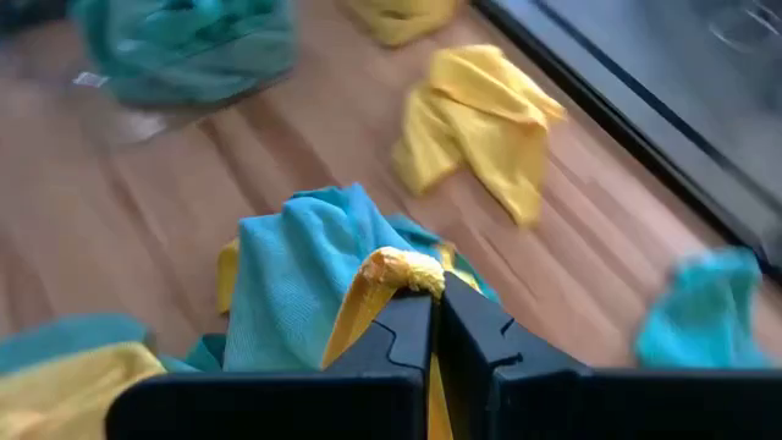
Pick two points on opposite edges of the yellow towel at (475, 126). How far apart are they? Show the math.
True size ~ 15.7 cm
Opposite edges: (406, 106), (544, 146)
Apparent size = sqrt((544 - 406)**2 + (146 - 106)**2) = 144 px
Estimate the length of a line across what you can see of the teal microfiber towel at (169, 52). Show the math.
True size ~ 21.3 cm
Opposite edges: (88, 52), (295, 52)
Apparent size = 295 - 88 = 207 px
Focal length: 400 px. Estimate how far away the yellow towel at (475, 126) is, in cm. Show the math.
Distance = focal length * true size / apparent size = 400 * 15.7 / 144 = 43.6 cm
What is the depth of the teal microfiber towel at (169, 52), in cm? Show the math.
Distance = focal length * true size / apparent size = 400 * 21.3 / 207 = 41.2 cm
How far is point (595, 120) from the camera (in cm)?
49.9
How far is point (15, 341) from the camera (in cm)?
30.1
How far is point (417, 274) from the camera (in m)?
0.091
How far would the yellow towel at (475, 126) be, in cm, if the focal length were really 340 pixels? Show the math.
Distance = focal length * true size / apparent size = 340 * 15.7 / 144 = 37.1 cm
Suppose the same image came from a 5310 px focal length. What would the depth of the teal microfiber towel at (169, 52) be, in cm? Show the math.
Distance = focal length * true size / apparent size = 5310 * 21.3 / 207 = 546.4 cm
